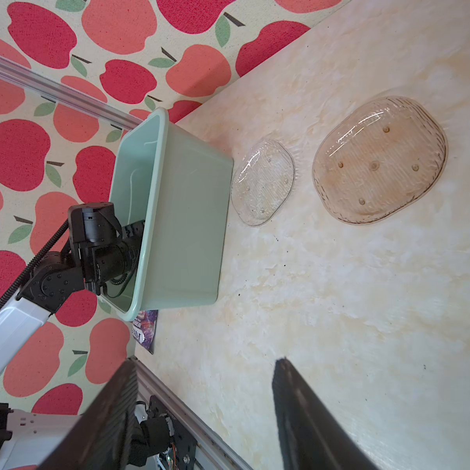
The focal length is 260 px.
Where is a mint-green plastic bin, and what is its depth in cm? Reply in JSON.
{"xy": [172, 175], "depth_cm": 47.0}
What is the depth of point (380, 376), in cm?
30.3
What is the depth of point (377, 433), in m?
0.296
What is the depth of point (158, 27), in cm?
53.9
